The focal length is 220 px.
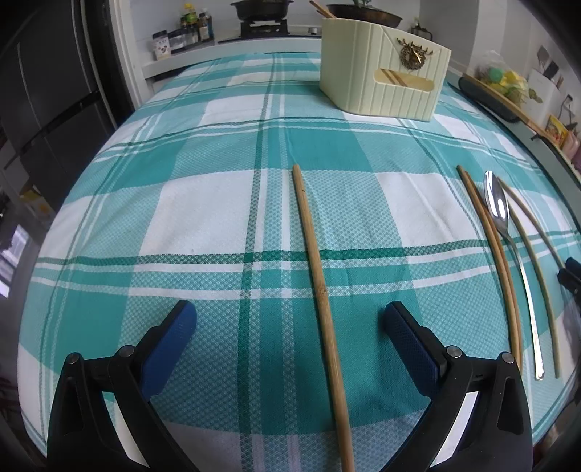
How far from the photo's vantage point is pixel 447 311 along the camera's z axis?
103 millimetres

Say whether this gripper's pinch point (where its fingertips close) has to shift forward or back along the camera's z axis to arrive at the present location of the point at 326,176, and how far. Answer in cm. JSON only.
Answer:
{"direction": "forward", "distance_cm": 3.5}

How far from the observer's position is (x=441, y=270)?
119mm

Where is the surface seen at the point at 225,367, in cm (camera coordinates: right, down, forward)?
(-3.0, 6.1, 9.2)

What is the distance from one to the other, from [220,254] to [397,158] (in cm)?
17.5

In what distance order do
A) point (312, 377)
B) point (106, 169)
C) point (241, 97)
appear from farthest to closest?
1. point (241, 97)
2. point (106, 169)
3. point (312, 377)

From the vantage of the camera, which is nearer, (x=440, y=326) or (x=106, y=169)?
(x=440, y=326)

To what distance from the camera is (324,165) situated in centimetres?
17.4

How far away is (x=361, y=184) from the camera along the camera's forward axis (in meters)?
0.16

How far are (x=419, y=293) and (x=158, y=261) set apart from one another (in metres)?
0.16

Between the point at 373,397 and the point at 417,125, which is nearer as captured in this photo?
the point at 373,397

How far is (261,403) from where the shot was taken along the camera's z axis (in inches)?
3.24

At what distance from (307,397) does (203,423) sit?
5.2cm

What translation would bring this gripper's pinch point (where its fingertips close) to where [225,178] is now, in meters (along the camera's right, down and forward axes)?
(-0.049, -0.083, 0.035)

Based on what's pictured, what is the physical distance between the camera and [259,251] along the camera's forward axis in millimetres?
129

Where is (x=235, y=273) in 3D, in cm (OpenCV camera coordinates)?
(-2.9, 1.8, 12.1)

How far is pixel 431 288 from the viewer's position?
0.11 meters

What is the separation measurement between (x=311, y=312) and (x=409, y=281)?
0.06 m

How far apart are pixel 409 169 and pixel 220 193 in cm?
16.2

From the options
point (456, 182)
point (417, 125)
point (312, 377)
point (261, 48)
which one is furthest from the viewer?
point (261, 48)

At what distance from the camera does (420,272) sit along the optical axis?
0.390ft

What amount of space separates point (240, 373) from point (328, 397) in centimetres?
4.2

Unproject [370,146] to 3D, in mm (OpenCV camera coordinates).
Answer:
(79, -91, 193)

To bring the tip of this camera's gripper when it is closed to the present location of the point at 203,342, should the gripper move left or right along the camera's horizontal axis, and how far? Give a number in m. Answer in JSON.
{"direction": "left", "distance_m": 0.043}

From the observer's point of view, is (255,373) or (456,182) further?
(456,182)

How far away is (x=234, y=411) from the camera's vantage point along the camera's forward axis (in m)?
0.08

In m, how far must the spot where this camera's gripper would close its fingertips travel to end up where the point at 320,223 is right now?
0.05
